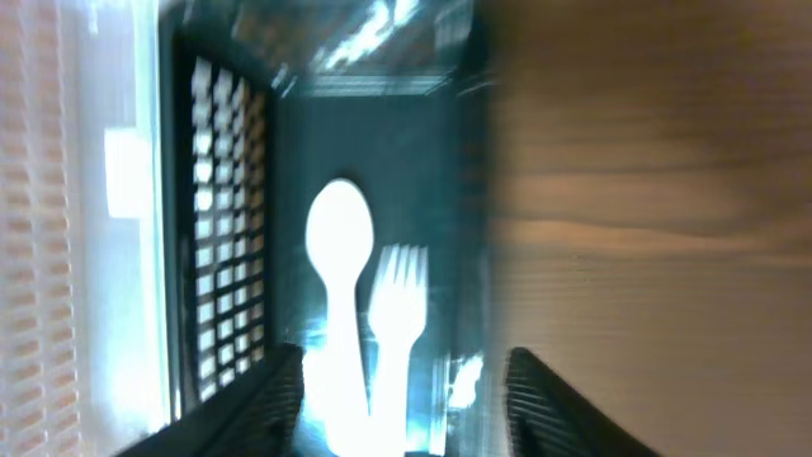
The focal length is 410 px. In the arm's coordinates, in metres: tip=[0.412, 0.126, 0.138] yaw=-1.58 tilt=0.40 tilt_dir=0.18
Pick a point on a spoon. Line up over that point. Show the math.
Spoon: pixel (339, 235)
Spot straight below the gripper: (422, 280)
Error right in the image ≈ -0.045 m
Error up in the image ≈ 0.026 m
Image right, in the arm's axes = (cos(yaw), sin(yaw)) = (cos(-1.58), sin(-1.58)) = (-0.009, -1.000)
Image up, in the arm's axes = (-sin(yaw), cos(yaw)) = (1.000, -0.009)
Move = error right × image right + error up × image up = -0.045 × (-0.009, -1.000) + 0.026 × (1.000, -0.009) = (0.026, 0.045) m
New position = tip + move = (0.412, 0.126) + (0.026, 0.045) = (0.438, 0.171) m
Length of the move = √(0.026² + 0.045²) = 0.052 m
Lined up to begin with (within 0.02 m)? 0.052 ≥ 0.02, so no
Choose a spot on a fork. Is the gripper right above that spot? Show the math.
Fork: pixel (399, 302)
Spot straight below the gripper: (422, 280)
Error right in the image ≈ -0.013 m
Error up in the image ≈ -0.013 m
Image right, in the arm's axes = (cos(yaw), sin(yaw)) = (cos(-1.58), sin(-1.58)) = (-0.009, -1.000)
Image up, in the arm's axes = (-sin(yaw), cos(yaw)) = (1.000, -0.009)
Move = error right × image right + error up × image up = -0.013 × (-0.009, -1.000) + (-0.013) × (1.000, -0.009) = (-0.013, 0.013) m
New position = tip + move = (0.412, 0.126) + (-0.013, 0.013) = (0.399, 0.139) m
Length of the move = √((-0.013)² + 0.013²) = 0.018 m
Lined up (within 0.02 m)? 0.018 < 0.02, so yes
